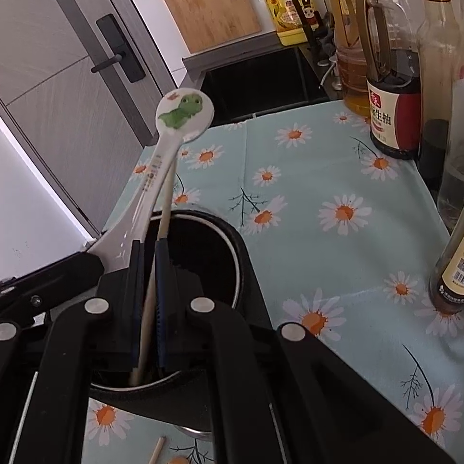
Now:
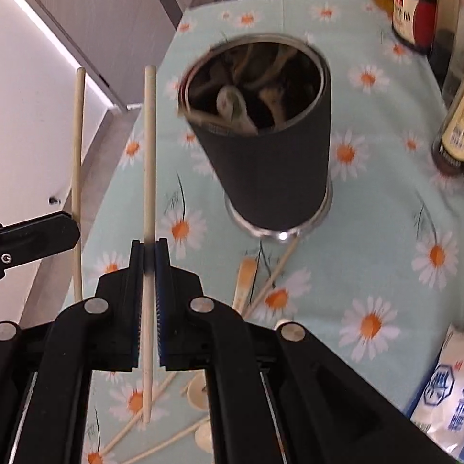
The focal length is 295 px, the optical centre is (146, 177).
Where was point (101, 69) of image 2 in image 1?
[79, 202]
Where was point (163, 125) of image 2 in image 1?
hidden
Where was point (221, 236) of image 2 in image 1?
[150, 427]
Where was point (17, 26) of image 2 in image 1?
out of view
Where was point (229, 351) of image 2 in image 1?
on the gripper
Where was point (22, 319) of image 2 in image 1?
out of view
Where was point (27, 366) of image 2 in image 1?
on the gripper
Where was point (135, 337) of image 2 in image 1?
on the gripper
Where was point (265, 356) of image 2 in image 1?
on the gripper
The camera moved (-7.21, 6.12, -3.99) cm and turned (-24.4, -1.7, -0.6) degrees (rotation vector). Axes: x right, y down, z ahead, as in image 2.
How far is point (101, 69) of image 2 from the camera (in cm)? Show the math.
In image 1: (79, 202)
Lens distortion: too large to triangulate
Estimated depth ≈ 164.1 cm
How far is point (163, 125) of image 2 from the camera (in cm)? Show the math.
In image 1: hidden, so can't triangulate
Estimated depth ≈ 43.3 cm
